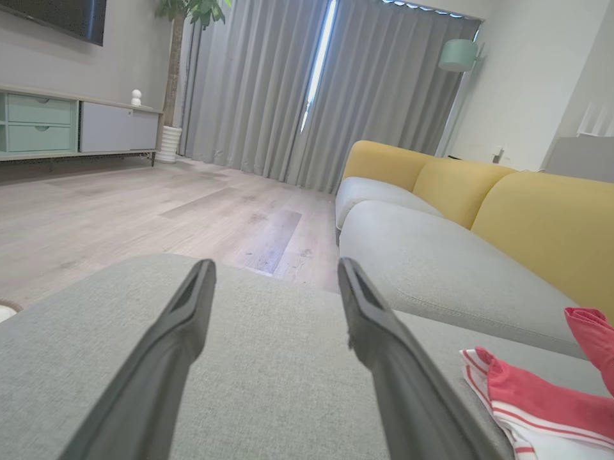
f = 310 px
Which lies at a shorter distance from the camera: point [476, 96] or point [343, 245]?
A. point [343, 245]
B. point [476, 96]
A
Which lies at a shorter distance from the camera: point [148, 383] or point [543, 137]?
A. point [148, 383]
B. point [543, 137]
A
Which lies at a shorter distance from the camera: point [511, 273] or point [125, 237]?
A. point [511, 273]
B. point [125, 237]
A
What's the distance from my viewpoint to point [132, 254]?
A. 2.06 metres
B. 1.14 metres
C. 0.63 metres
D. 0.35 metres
B
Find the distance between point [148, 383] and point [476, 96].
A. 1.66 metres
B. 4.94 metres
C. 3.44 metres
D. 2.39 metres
C
